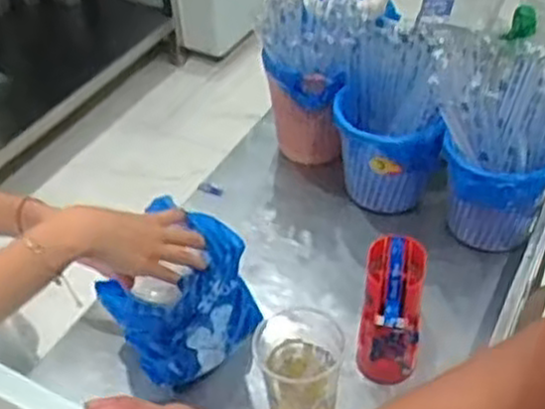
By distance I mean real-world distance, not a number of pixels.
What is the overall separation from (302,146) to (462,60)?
29.6 cm

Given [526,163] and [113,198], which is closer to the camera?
[526,163]

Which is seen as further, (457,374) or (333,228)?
(333,228)

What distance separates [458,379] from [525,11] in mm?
735

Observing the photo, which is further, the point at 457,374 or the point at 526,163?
the point at 526,163

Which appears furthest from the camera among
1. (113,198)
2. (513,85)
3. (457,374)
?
(113,198)

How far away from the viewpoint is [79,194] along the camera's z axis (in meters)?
2.268

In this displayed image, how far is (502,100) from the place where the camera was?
36.65 inches

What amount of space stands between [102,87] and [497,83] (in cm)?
165.7

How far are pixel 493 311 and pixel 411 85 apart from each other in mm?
321

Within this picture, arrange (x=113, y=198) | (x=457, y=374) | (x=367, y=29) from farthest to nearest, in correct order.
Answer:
(x=113, y=198) → (x=367, y=29) → (x=457, y=374)

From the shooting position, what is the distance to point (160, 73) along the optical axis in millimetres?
2586

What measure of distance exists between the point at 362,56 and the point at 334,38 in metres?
0.046

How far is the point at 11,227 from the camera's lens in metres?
0.961

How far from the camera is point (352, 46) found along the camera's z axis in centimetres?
103.5

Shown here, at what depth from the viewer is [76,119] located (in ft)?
7.783

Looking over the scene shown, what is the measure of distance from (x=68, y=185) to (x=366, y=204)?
1345 mm

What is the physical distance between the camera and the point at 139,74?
8.285 ft

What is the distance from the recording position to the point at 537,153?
3.153ft

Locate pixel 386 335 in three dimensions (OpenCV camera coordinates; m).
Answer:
(0.124, 0.142, 0.833)

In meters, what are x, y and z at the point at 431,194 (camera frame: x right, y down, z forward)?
(0.223, -0.015, 1.070)

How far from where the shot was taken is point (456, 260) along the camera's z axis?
3.265 feet

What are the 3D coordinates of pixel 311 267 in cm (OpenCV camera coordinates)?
(5.1, 8.2, 100.4)
